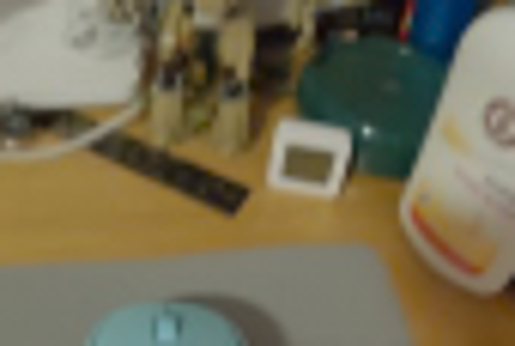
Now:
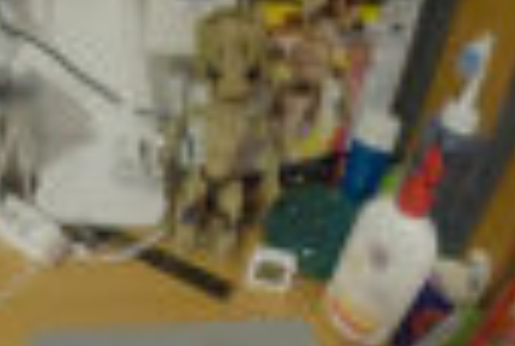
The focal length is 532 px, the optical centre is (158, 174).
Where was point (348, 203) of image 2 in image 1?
[426, 61]
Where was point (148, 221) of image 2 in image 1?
[113, 97]
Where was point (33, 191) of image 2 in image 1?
out of view
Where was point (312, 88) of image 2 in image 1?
out of view
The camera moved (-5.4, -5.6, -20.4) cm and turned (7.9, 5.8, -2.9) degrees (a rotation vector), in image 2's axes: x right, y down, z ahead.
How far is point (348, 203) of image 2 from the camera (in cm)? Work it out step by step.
In image 1: (426, 61)
Lens distortion: too large to triangulate
Estimated depth: about 57.2 cm
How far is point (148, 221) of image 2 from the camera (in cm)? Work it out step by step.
In image 1: (113, 97)
Lens distortion: small
Without the rotation = (113, 97) rotated by (-7.9, -5.8, 2.9) degrees = (61, 167)
Shift in x = 61 - 148 = -87 px
Pixels from centre = 61 - 158 = -97 px
Depth = (focal length * move right - pixels from centre * move ahead) / shift = (532 * (-5.4) - (-97) * (-20.4)) / (-87) = (-2872.8 - 1978.8) / (-87) = -4851.6 / (-87) = 55.8 cm
